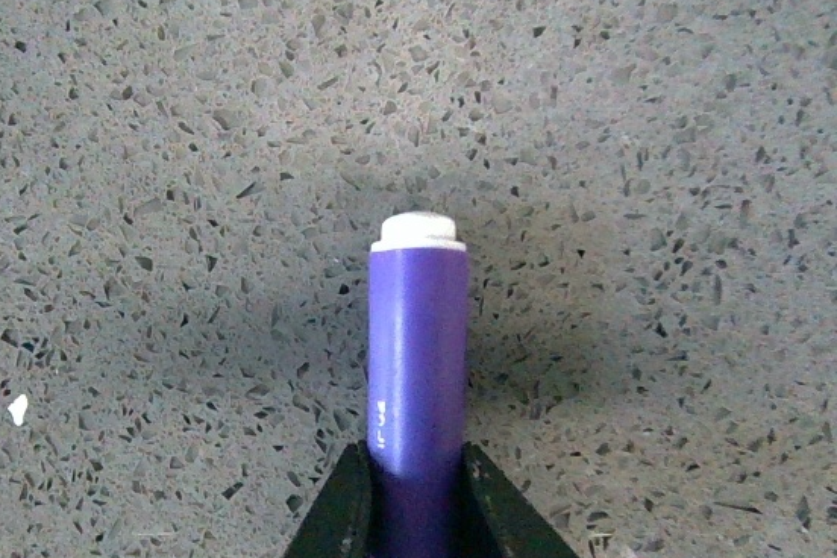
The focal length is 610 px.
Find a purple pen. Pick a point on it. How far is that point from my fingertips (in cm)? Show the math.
Where the fingertips would meet: pixel (404, 471), depth ≈ 10.2 cm
Purple pen: pixel (417, 263), depth ≈ 8.8 cm
Ahead = object depth − fingertip depth = 8.8 − 10.2 = -1.4 cm
Right of the fingertips ≈ 0.1 cm
Down from the fingertips ≈ -3.3 cm
Straight-line distance = √(ahead² + right² + down²) = √((-1.4)² + 0.1² + (-3.3)²) = 3.6 cm
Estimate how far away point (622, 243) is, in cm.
10.4
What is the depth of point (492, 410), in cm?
10.5
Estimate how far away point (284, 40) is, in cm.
10.4
